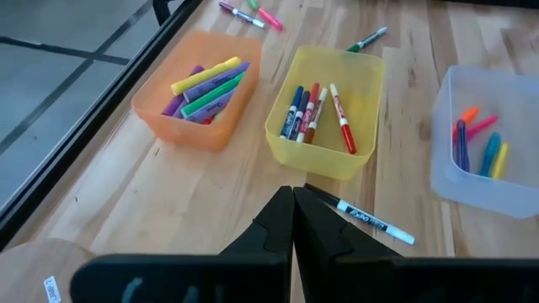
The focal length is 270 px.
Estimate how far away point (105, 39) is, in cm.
213.5
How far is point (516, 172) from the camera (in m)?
0.349
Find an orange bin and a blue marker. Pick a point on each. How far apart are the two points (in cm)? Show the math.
Orange bin: pixel (205, 49), depth ≈ 46.1 cm
Blue marker: pixel (296, 100), depth ≈ 42.1 cm
Offset across the image ≈ 17.9 cm
Depth offset = 46.1 - 42.1 = 4.0 cm
Straight-line distance = sqrt(offset across the image^2 + depth offset^2) = sqrt(17.9^2 + 4.0^2) = 18.3 cm
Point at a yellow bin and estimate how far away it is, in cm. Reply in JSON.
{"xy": [324, 66], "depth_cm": 42.7}
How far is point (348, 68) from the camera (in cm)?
41.8
